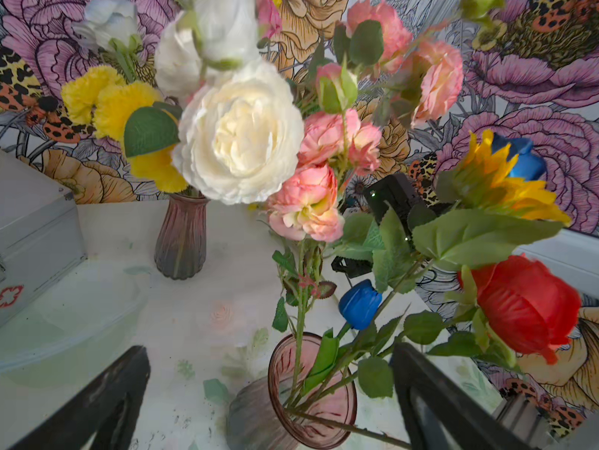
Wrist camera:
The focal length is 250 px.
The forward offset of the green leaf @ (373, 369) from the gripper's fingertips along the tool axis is 0.086 m.
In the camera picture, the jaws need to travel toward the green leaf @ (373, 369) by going down.
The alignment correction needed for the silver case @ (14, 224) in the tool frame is 0.336 m left and 0.067 m down.
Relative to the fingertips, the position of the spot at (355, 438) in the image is lower.
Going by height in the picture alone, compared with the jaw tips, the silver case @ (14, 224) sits higher.
